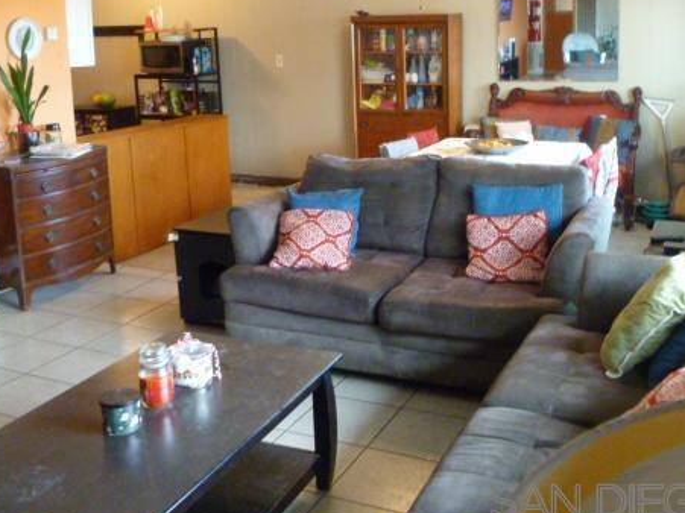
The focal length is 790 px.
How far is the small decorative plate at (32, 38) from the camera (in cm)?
465.6
